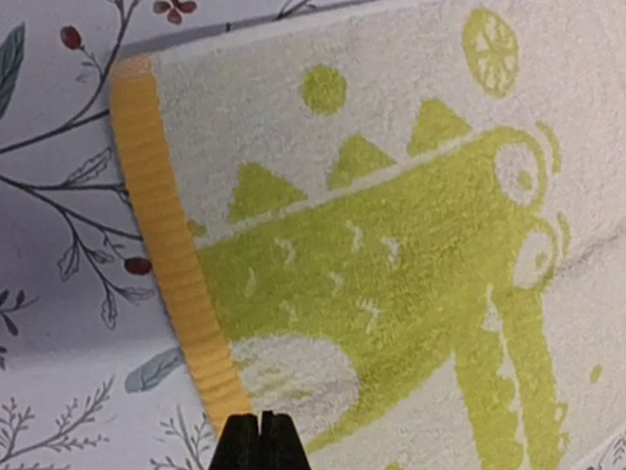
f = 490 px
the spot at pixel <526, 231> or the spot at pixel <156, 399> nearer camera	The spot at pixel <156, 399>
measured depth of the spot at pixel <143, 440>	146 mm
the spot at pixel <145, 155> observed depth	135 mm
camera depth of the spot at pixel <620, 446>	241 mm
the spot at pixel <93, 154> depth from viewpoint	130 mm
sensor-to-spot at pixel <5, 63> distance	117 mm
